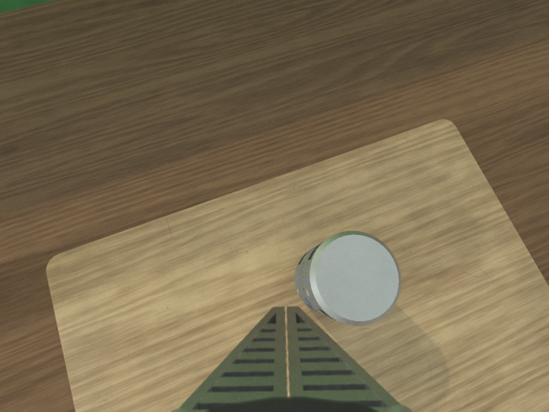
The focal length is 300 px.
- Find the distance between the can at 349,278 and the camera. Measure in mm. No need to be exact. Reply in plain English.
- About 235 millimetres from the camera.
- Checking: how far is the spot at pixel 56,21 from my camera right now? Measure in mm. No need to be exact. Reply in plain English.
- The spot at pixel 56,21 sits about 409 millimetres away.
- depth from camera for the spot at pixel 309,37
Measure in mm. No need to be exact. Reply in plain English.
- That's 427 millimetres.
